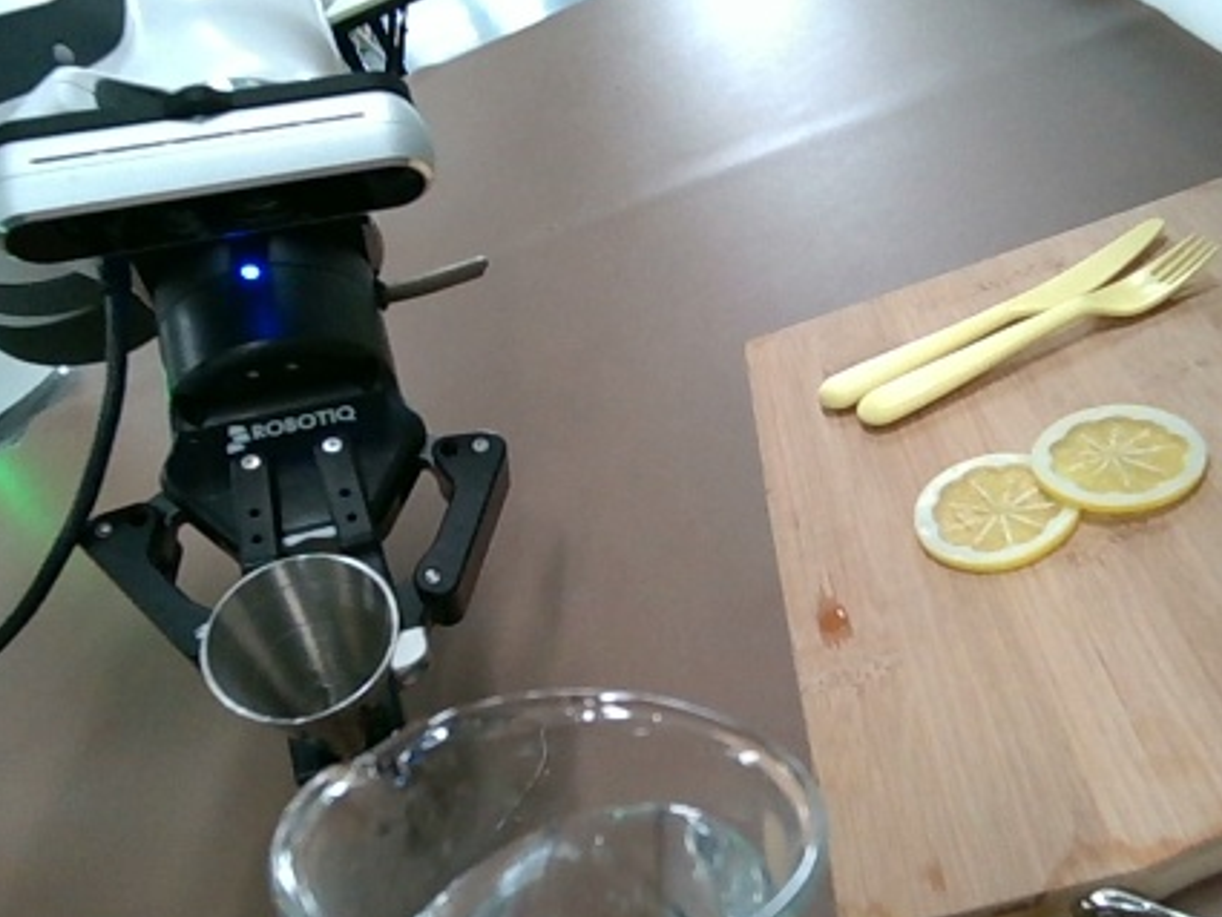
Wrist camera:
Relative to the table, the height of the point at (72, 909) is 0 mm.
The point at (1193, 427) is 18 mm above the table.
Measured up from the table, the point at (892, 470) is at 19 mm.
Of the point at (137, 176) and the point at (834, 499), the point at (834, 499) is lower.
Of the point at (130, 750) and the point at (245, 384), the point at (130, 750) is lower.
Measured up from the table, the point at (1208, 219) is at 18 mm.
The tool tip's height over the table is 151 mm.
